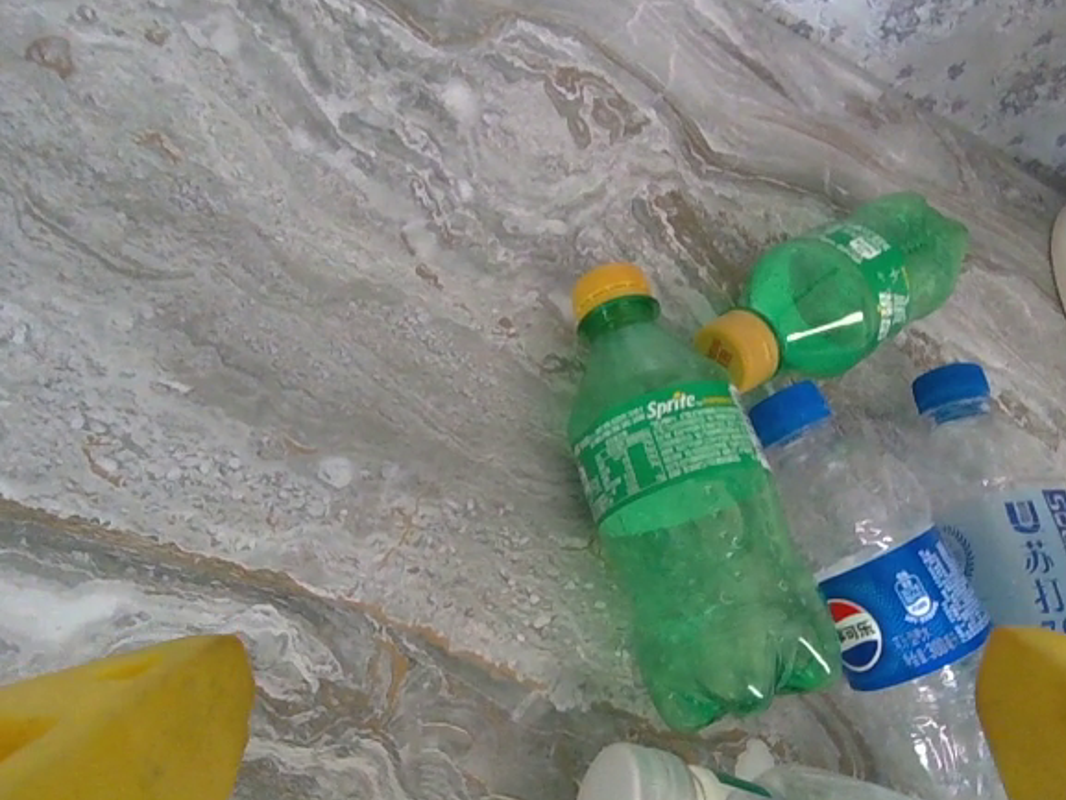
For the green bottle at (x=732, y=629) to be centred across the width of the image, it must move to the left.
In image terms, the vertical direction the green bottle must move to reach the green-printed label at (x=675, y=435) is up.
